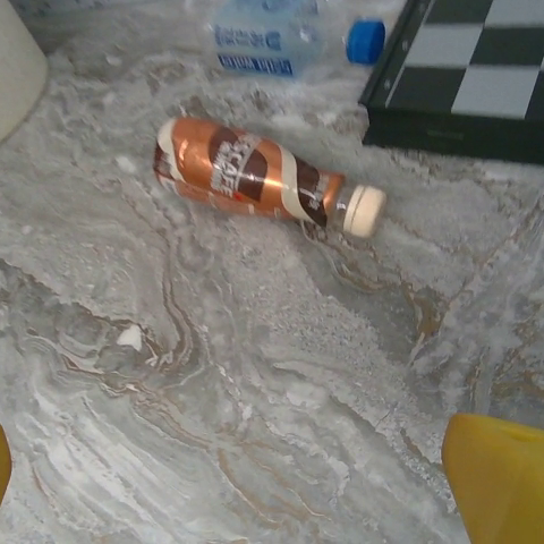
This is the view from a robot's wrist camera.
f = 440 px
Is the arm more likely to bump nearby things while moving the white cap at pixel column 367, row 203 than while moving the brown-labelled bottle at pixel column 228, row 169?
no
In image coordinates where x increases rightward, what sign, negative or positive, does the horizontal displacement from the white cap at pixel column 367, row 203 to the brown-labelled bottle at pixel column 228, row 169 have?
negative
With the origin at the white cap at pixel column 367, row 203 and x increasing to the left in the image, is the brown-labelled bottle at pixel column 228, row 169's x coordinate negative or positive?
positive
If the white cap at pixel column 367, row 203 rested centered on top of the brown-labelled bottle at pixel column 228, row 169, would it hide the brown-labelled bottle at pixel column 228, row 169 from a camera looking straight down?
no
